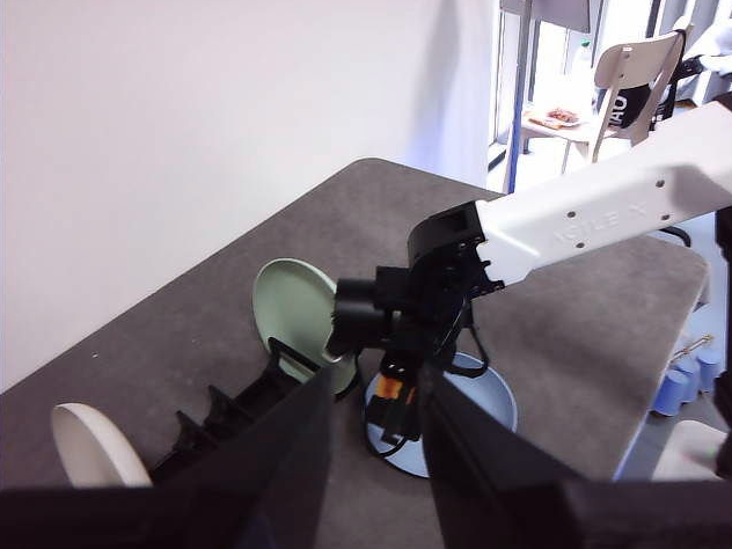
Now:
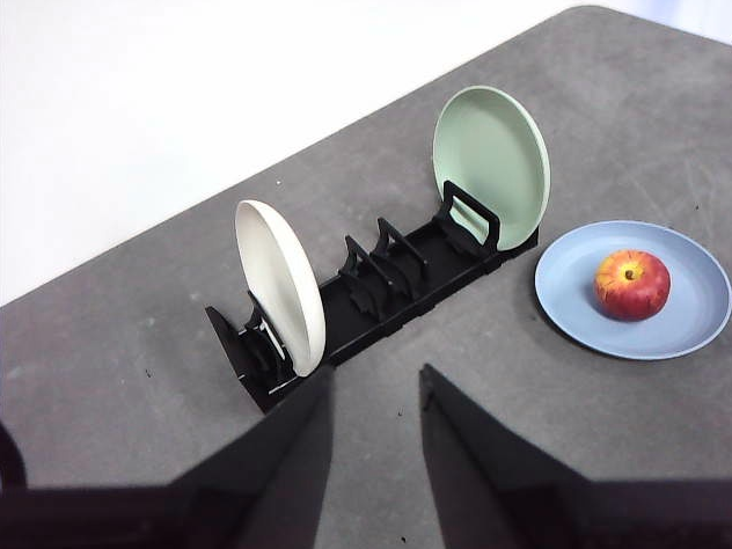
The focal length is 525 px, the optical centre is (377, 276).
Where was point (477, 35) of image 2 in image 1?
[281, 191]
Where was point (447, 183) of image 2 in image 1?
[272, 339]
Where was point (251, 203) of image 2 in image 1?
[70, 411]
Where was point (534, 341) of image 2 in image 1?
[371, 479]
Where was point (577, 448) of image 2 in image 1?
out of view
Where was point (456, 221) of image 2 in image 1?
[287, 373]
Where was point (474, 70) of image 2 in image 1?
[283, 220]
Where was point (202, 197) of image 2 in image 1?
[5, 386]
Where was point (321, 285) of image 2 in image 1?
[154, 466]
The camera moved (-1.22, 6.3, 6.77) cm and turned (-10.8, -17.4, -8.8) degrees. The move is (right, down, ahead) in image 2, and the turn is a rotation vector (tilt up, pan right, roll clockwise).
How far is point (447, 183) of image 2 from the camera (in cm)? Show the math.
Match in image 1: (272, 339)
Lens distortion: small
With the camera's turn undone = (272, 339) rotated by (10.8, 17.4, 8.8) degrees = (432, 235)
Disparity in y = 235 − 183 = 52 px
Pixels from centre = 235 − 276 = -41 px
Depth = (focal length × move down − pixels from centre × move ahead) ÷ disparity = (525 × 6.3 − (-41) × 6.77) ÷ 52 = (3307.5 − (-277.57)) ÷ 52 = 3585.07 ÷ 52 = 68.9 cm
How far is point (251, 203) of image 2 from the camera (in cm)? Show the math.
Match in image 1: (70, 411)
Lens distortion: small
With the camera's turn undone = (70, 411) rotated by (10.8, 17.4, 8.8) degrees = (253, 269)
Disparity in y = 269 − 203 = 66 px
Pixels from centre = 269 − 276 = -7 px
Depth = (focal length × move down − pixels from centre × move ahead) ÷ disparity = (525 × 6.3 − (-7) × 6.77) ÷ 66 = (3307.5 − (-47.39)) ÷ 66 = 3354.89 ÷ 66 = 50.8 cm
